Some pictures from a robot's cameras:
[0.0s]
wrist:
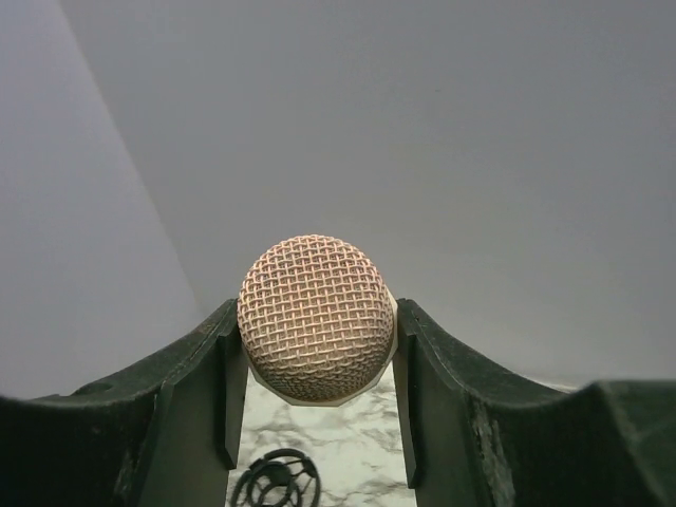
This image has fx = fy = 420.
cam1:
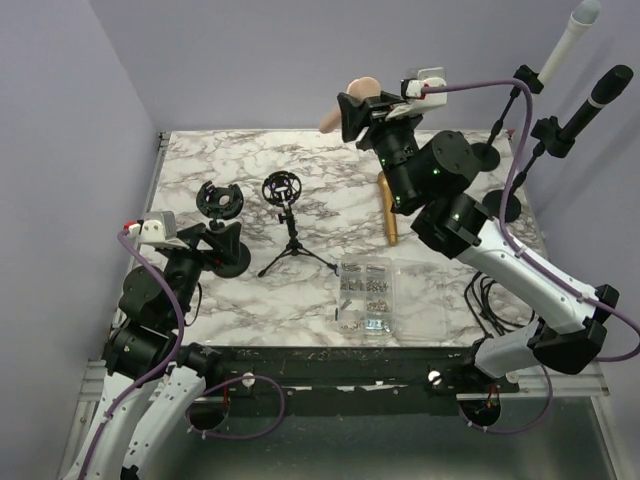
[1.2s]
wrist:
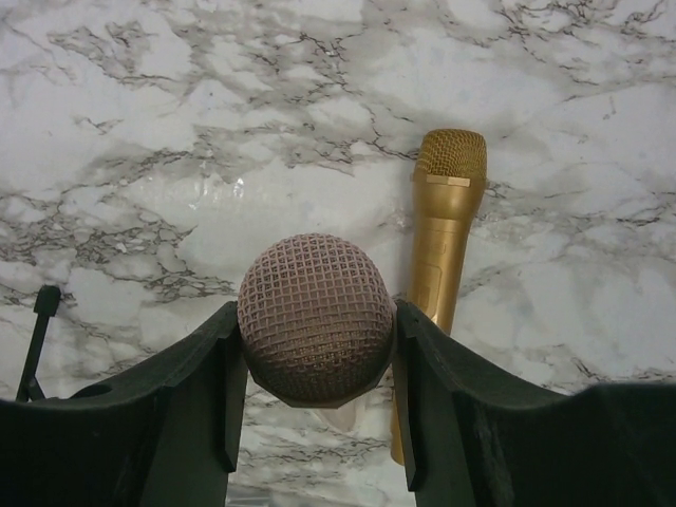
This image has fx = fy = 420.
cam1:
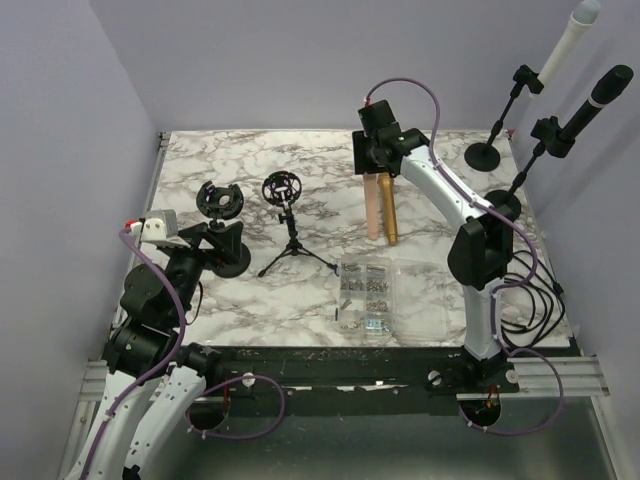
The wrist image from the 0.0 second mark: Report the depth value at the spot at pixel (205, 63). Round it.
63 cm or so.

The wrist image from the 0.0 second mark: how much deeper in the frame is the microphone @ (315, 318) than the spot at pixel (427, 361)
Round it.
My estimate is 3 cm.

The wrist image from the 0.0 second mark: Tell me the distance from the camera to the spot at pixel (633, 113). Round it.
Around 46 cm.

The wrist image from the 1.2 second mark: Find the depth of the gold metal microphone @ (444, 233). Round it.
Roughly 26 cm from the viewpoint.

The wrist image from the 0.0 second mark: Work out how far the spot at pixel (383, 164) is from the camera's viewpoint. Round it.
It's 61 cm away.

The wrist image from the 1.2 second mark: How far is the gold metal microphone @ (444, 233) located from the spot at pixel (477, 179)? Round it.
Roughly 4 cm in a straight line.

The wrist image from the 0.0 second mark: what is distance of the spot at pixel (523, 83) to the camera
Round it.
About 49 cm.

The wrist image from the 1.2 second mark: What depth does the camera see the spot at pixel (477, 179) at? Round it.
It's roughly 25 cm from the lens.

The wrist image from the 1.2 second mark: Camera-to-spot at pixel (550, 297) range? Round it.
I'd say 30 cm.

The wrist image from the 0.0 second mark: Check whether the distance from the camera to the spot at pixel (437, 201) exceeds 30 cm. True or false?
True.

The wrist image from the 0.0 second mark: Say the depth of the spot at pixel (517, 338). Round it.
Looks like 70 cm.

